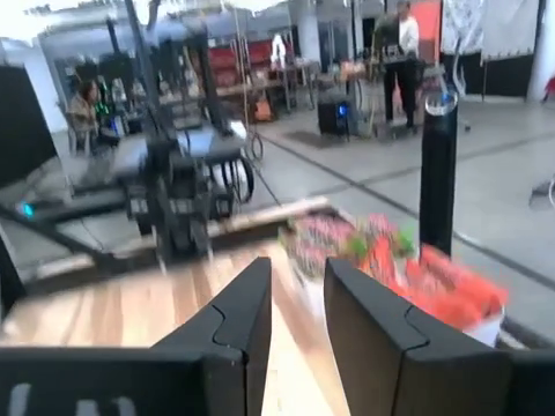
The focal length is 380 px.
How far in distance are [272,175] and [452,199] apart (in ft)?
8.132

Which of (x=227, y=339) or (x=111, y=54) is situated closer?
(x=227, y=339)

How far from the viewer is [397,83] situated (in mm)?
4638

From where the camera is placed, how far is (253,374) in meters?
0.070

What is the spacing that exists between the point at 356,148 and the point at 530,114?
253.9cm

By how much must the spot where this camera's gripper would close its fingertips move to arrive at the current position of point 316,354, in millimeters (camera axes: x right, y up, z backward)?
(51, -199, -445)

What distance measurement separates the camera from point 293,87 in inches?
210.48

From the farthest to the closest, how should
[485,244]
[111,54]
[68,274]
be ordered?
[111,54] → [485,244] → [68,274]

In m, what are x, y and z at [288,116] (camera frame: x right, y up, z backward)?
(0.158, 1.378, -5.614)

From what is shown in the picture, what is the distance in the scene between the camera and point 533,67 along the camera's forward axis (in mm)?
5080

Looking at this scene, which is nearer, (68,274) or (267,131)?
(68,274)

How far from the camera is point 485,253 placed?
2.285m

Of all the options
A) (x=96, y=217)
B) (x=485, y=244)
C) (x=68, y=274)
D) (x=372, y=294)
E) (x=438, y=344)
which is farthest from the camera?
(x=485, y=244)

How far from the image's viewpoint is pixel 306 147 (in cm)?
487.1

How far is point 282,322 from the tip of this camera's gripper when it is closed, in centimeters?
54.5

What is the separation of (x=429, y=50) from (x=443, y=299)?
4.779m

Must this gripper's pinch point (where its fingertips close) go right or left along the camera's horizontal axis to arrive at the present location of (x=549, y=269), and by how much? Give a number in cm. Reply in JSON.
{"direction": "right", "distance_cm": 147.9}

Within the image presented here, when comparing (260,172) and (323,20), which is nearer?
(260,172)

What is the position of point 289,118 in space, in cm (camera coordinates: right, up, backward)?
(18.0, 138.3, -577.9)

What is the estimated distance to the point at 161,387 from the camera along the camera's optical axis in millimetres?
35

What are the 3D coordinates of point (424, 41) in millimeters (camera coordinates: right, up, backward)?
(1741, 1980, -4469)

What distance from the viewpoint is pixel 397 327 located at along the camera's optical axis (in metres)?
0.065

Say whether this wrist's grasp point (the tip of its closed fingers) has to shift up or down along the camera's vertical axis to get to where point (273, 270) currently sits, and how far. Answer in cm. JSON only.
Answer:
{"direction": "down", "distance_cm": 11.3}

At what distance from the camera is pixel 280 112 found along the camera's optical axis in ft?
17.887

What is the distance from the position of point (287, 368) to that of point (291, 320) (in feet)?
0.341

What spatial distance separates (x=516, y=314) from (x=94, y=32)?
450.1 centimetres

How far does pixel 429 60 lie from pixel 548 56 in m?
1.763
